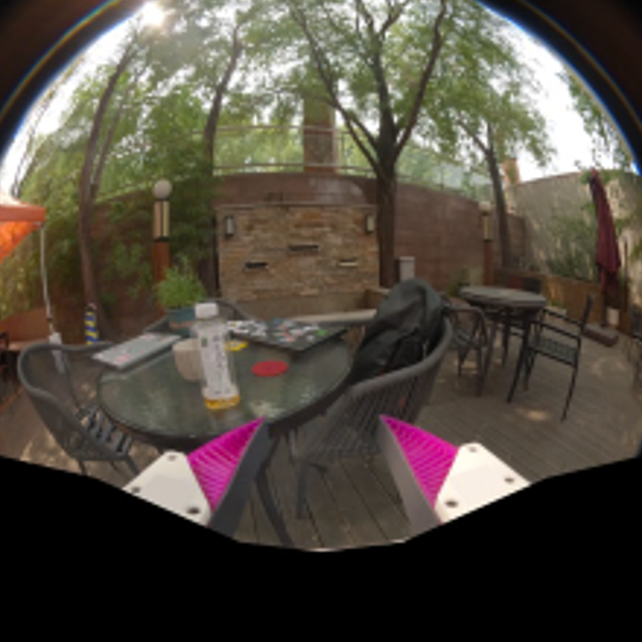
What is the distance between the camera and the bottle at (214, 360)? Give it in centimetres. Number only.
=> 42
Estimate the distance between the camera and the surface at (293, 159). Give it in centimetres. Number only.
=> 340
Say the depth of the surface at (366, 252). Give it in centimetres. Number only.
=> 400
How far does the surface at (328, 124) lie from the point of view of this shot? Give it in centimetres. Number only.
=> 335
